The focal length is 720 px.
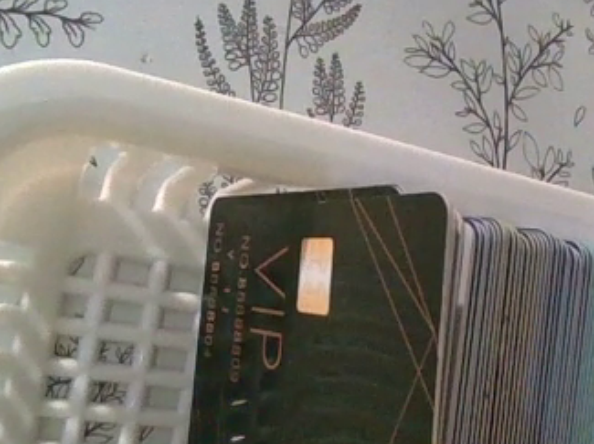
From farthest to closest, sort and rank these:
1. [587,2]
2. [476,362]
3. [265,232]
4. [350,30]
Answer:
1. [587,2]
2. [350,30]
3. [265,232]
4. [476,362]

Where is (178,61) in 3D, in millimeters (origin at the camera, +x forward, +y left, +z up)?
(138, 22, 30)

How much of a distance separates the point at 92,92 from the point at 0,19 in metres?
0.047

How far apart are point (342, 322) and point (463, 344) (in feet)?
0.054

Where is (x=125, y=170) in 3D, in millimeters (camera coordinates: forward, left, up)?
(134, 31, 9)

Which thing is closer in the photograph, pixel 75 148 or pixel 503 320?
pixel 503 320

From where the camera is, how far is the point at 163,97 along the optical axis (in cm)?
9.7

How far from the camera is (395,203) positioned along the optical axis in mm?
88

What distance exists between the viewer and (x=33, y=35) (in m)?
0.130

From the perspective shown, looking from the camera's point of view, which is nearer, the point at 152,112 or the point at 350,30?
the point at 152,112

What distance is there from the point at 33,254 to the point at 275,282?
45 millimetres

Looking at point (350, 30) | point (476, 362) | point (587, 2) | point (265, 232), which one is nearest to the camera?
point (476, 362)

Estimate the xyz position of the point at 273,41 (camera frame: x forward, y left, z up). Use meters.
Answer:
(0.145, 0.004, 0.036)

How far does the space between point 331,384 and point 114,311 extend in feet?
0.171

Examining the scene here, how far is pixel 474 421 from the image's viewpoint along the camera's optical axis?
93 millimetres

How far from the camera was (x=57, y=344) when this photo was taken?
12.9 cm

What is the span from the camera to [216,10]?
0.141 m

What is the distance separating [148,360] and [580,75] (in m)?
0.122

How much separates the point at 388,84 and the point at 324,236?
6.4cm

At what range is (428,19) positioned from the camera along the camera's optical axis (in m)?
0.157

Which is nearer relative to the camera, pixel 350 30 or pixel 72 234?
pixel 72 234

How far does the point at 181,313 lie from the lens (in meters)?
0.136

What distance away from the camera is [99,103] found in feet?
0.307
